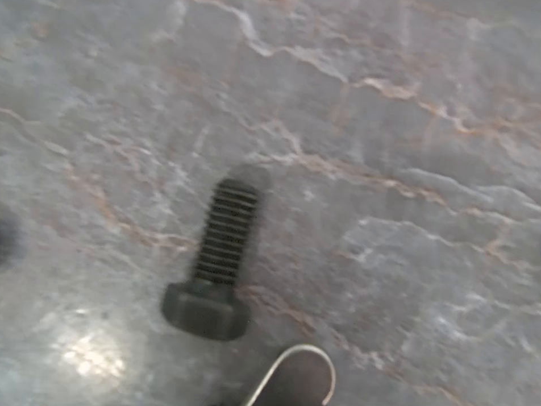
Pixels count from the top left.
From this vantage point, how far off is pixel (x=363, y=402)? (in millimeters) Format: JSON
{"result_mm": 99}
From where this photo was taken, how far away is pixel (x=375, y=138)? (in millimeters) Format: JSON
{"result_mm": 98}
the depth at pixel (x=304, y=161)? (in millimeters) Format: JSON
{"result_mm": 97}
